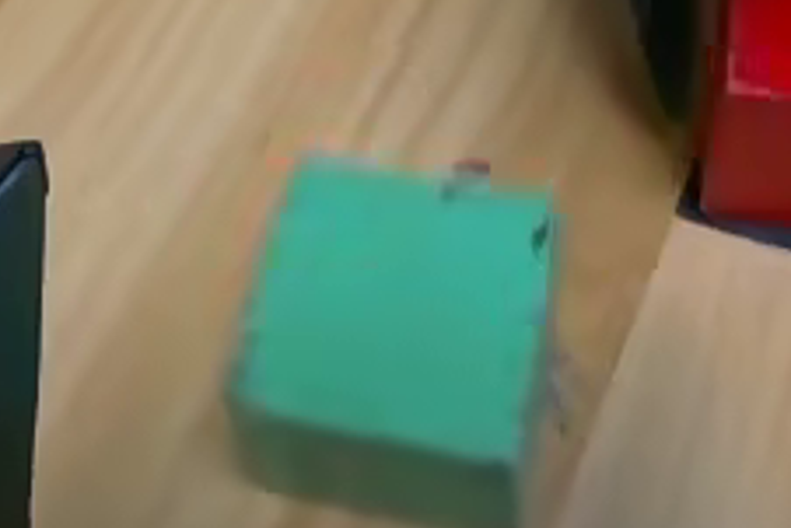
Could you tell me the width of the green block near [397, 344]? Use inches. roughly 1.7 inches
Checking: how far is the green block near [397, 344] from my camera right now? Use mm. roughly 189 millimeters
